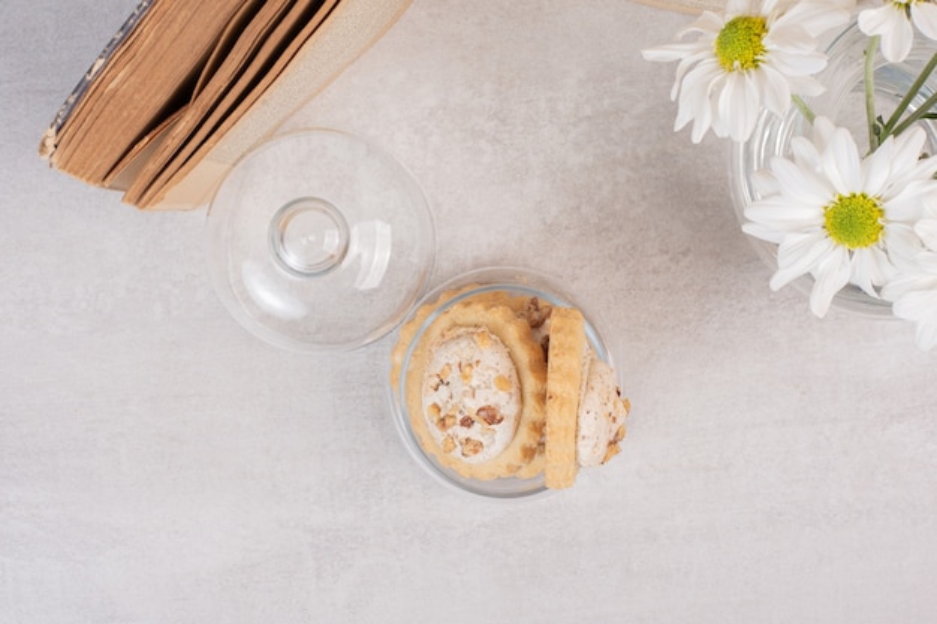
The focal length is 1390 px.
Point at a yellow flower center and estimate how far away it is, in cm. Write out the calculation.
Position in the image: (853, 220)
Endpoints: (823, 216), (883, 226)
Span in the image = √((883 − 823)² + (226 − 216)²) = 61 px
Actual span ≈ 1.9 cm
Distance from the camera = focal length × actual span / span in the image = 1390 × 1.9 / 61 = 43.3 cm
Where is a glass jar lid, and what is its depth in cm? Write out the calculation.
Position in the image: (318, 243)
Endpoints: (210, 222), (431, 261)
Span in the image = √((431 − 210)² + (261 − 222)²) = 224 px
Actual span ≈ 9.7 cm
Distance from the camera = focal length × actual span / span in the image = 1390 × 9.7 / 224 = 60.2 cm
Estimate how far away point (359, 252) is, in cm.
60.1
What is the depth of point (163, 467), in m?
0.643
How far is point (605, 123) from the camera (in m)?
0.620
